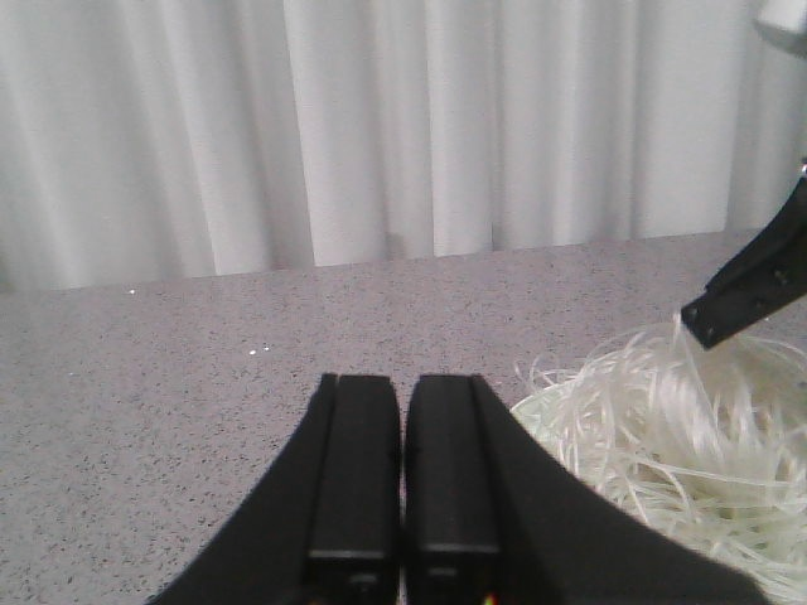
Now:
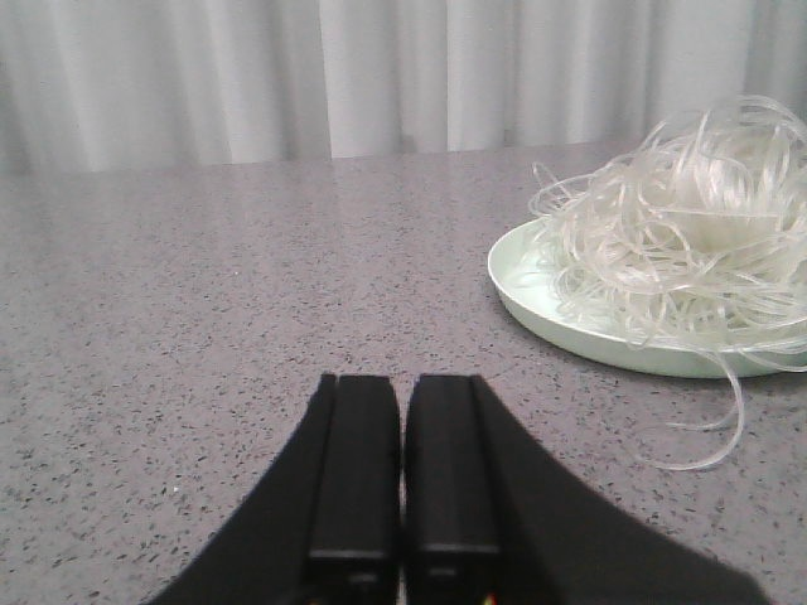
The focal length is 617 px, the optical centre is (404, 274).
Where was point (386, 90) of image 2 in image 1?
[372, 196]
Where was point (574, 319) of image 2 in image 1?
hidden
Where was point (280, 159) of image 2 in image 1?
[266, 265]
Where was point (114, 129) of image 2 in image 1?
[94, 241]
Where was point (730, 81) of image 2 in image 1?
[717, 181]
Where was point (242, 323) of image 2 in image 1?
hidden
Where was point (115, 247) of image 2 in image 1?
[96, 411]
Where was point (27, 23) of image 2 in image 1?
[1, 142]
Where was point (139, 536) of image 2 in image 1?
out of view
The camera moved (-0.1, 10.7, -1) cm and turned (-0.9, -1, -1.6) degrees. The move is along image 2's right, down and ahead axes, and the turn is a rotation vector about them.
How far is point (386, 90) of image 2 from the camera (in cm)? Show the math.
In image 1: (372, 196)
Lens distortion: small
With the camera's turn undone = (372, 196) rotated by (0.9, 1, 1.6) degrees = (385, 185)
Disparity in y = 185 - 90 = 95 px
Pixels from centre = 185 - 274 = -89 px
Depth = (focal length * move down - pixels from centre * move ahead) / disparity = (617 * 10.7 - (-89) * (-1)) / 95 = (6601.9 - 89) / 95 = 6512.9 / 95 = 68.6 cm
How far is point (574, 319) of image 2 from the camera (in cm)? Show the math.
In image 1: hidden, so can't triangulate
Depth: about 31.8 cm
